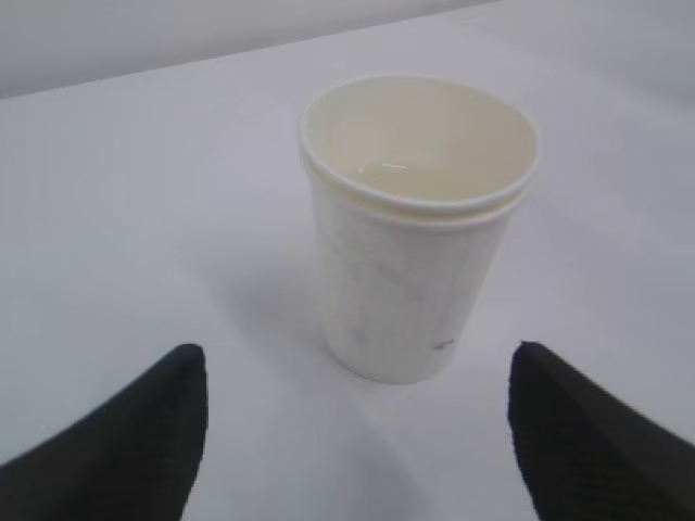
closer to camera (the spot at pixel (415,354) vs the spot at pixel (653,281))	the spot at pixel (415,354)
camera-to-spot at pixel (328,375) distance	19.9cm
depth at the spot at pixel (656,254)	26.6cm
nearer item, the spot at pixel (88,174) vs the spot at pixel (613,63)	the spot at pixel (88,174)
